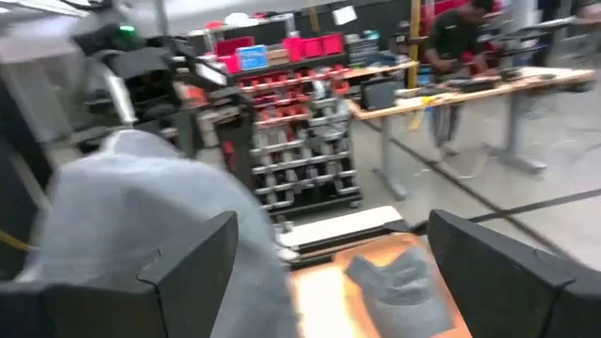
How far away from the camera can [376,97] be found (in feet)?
7.523

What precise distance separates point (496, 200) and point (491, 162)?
71.4 centimetres

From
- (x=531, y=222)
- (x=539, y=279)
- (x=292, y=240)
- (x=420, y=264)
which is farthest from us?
(x=531, y=222)

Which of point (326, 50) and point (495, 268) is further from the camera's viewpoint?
point (326, 50)

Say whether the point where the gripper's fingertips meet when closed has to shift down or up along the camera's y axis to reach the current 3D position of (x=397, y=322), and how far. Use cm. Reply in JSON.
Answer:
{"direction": "down", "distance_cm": 23.0}

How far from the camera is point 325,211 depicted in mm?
2479

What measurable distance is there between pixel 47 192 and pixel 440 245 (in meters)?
0.712

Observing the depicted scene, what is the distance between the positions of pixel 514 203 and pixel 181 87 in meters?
2.588

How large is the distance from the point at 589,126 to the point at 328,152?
118.27 inches

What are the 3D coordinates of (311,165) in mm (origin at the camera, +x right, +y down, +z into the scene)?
(75, -43, 2417)

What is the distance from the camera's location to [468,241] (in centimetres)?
8.3

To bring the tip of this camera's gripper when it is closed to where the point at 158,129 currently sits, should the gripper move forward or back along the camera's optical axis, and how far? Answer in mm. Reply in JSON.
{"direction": "forward", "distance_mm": 213}

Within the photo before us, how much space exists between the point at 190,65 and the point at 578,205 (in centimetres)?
270.3

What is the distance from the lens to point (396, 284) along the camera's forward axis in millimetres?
527

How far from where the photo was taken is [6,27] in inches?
169.70

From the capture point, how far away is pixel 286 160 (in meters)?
2.366

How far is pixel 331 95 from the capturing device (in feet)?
7.314

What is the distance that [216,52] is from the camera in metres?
3.922

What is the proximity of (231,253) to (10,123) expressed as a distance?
0.652 metres

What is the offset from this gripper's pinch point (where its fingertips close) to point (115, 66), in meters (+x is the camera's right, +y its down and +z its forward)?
(-0.215, -0.133, 0.219)

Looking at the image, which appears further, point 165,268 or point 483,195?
point 483,195

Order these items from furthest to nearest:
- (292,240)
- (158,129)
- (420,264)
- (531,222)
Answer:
(531,222), (292,240), (420,264), (158,129)

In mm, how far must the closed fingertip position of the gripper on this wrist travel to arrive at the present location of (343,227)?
763

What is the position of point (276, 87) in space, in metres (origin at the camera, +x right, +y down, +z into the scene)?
(-0.183, -0.603, 2.188)

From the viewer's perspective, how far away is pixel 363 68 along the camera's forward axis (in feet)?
15.285

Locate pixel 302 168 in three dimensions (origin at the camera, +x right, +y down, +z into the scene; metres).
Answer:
(0.008, -0.020, 2.431)

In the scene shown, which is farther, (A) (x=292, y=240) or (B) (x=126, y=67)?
(A) (x=292, y=240)
